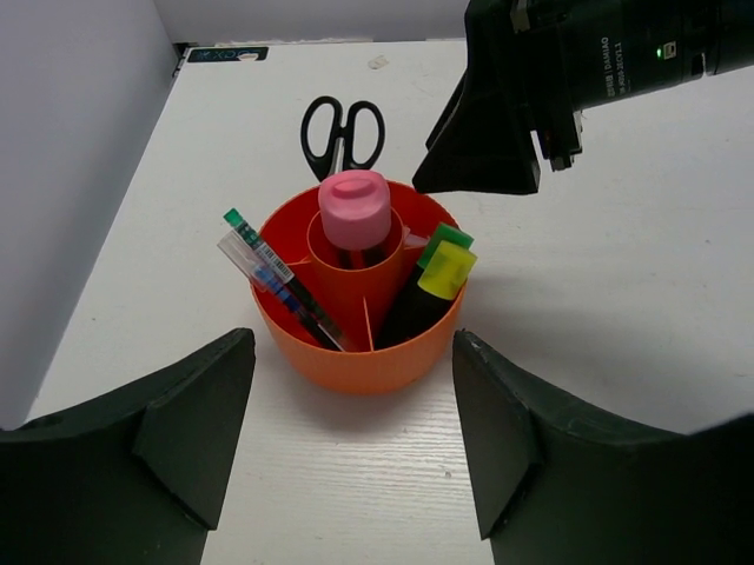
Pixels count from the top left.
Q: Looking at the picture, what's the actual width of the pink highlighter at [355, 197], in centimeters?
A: 4.0 cm
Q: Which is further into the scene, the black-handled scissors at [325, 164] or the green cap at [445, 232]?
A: The black-handled scissors
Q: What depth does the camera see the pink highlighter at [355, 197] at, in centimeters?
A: 26.3 cm
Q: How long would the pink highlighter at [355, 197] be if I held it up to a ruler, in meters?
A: 0.060 m
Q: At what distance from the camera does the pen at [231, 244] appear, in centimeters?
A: 29.4 cm
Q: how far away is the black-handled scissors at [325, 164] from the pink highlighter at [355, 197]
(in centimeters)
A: 9.6 cm
